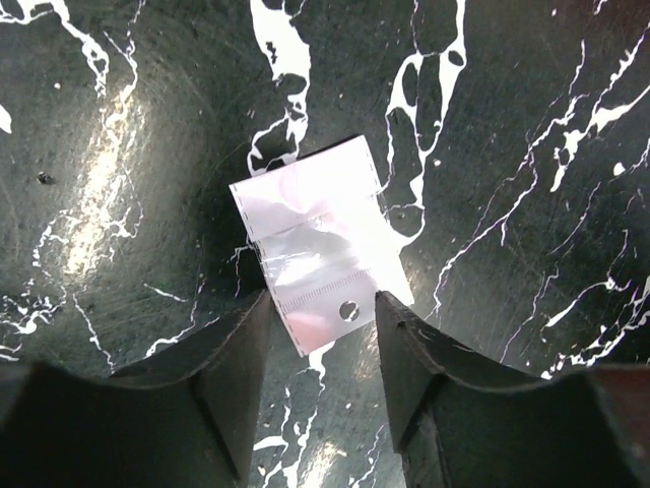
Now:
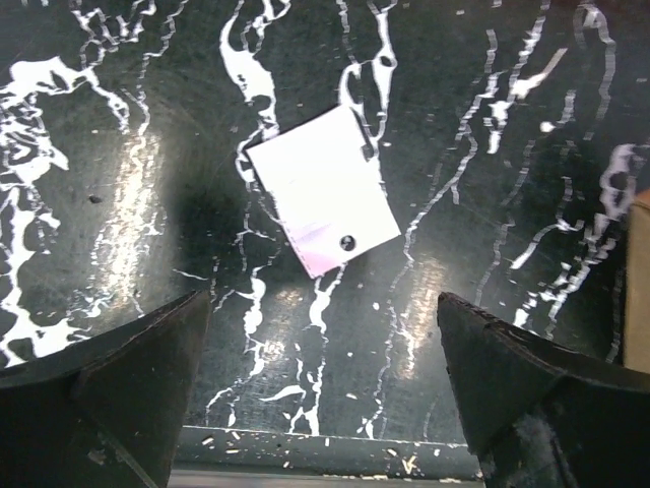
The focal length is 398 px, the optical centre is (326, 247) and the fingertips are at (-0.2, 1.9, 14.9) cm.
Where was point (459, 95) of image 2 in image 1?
[532, 115]
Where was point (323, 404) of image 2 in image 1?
[306, 459]
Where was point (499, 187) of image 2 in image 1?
[552, 232]
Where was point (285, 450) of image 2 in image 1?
out of view
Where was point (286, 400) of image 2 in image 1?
[264, 452]
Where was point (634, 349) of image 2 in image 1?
out of view
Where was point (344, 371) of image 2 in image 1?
[338, 424]
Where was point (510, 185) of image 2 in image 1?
[565, 231]
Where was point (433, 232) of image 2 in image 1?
[469, 274]
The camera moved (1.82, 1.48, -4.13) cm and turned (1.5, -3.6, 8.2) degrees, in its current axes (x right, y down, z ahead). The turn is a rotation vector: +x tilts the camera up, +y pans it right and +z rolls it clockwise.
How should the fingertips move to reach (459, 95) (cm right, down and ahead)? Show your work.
Same point in image 1: (532, 115)
Lens distortion: small
Without the rotation = (532, 115) rotated by (-1.5, 3.6, -8.2) degrees = (542, 92)
Shift in x = 542 - 459 = 83 px
Pixels from centre = 542 - 326 = 216 px
Depth = (focal length * move right - pixels from centre * move ahead) / shift = (398 * 1.82 - 216 * (-4.13)) / 83 = (724.36 - (-892.08)) / 83 = 1616.44 / 83 = 19.5 cm
Right of the camera: about 6.6 cm
Down from the camera: about -7.6 cm
From the fingertips = (right, down, depth) - fingertips = (6.6, -7.6, 19.5) - (-0.2, 1.9, 14.9) = (6.8, -9.5, 4.6) cm
Is that point where the fingertips would close? no
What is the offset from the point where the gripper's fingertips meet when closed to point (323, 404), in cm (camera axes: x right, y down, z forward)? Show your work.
Same point in image 1: (306, 459)
Lens distortion: small
Without the rotation = (306, 459) rotated by (-1.5, 3.6, -8.2) degrees = (362, 472)
Shift in y = 472 - 404 = 68 px
Pixels from centre = 472 - 247 = 225 px
Depth = (focal length * move down - pixels from centre * move ahead) / shift = (398 * 1.48 - 225 * (-4.13)) / 68 = (589.04 - (-929.25)) / 68 = 1518.29 / 68 = 22.3 cm
Right of the camera = (x - centre x) * depth / focal length = (323 - 326) * 22.3 / 398 = -0.2 cm
Down from the camera = (y - centre y) * depth / focal length = (404 - 247) * 22.3 / 398 = 8.8 cm
From the fingertips = (right, down, depth) - fingertips = (-0.2, 8.8, 22.3) - (-0.2, 1.9, 14.9) = (0.0, 6.9, 7.4) cm
Is that point where the fingertips would close? no
